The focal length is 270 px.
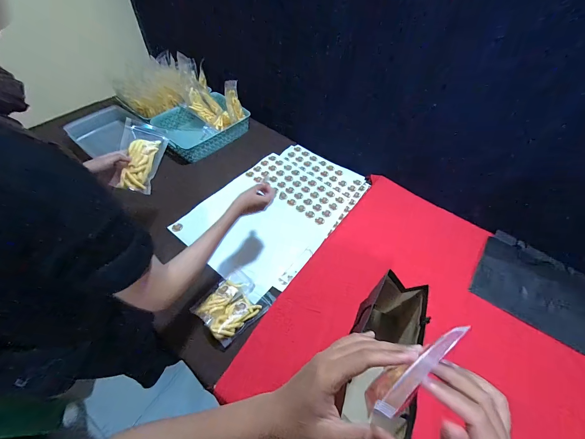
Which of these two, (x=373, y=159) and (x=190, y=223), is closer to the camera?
(x=190, y=223)

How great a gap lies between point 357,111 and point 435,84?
10.48 inches

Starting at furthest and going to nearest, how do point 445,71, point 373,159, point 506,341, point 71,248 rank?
point 373,159 > point 445,71 > point 506,341 > point 71,248

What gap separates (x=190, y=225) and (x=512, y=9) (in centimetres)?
101.9

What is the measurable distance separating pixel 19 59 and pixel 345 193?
1.257m

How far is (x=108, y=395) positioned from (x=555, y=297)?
5.428 feet

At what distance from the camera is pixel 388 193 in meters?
0.935

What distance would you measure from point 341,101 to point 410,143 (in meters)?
0.303

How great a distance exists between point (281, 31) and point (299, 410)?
3.663ft

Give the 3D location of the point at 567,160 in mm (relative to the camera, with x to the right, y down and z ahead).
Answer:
(723, -155, 703)

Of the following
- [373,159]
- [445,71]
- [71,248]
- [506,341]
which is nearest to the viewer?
[71,248]

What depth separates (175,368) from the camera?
4.058ft

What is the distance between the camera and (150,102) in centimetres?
99.8

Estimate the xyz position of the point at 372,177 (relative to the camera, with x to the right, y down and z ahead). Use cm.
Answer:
(29.5, -15.4, 98.0)

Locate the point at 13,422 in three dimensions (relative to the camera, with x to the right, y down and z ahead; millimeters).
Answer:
(-805, 586, 772)

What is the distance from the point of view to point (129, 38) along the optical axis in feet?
4.884

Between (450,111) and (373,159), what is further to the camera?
(373,159)

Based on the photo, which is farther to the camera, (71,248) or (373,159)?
(373,159)

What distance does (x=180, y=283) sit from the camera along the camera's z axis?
49.3 centimetres

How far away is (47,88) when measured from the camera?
106.0cm

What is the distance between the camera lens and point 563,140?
2.259ft

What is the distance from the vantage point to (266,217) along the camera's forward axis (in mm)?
863

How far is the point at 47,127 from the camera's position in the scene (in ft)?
3.452
